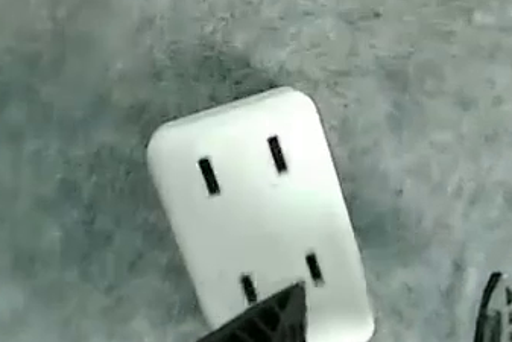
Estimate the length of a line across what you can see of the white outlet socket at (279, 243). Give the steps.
Physical span ≈ 3.1 cm
Endpoints: (188, 272), (349, 221)
Apparent span = √((349 − 188)² + (272 − 221)²) = 169 px
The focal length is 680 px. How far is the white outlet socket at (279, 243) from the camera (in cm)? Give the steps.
Depth = focal length × physical span ÷ apparent span = 680 × 3.1 ÷ 169 = 12.5 cm
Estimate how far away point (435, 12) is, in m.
0.140
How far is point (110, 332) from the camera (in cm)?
13.7
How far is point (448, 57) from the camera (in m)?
0.141
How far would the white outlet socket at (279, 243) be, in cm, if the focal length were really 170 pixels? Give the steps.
Depth = focal length × physical span ÷ apparent span = 170 × 3.1 ÷ 169 = 3.1 cm
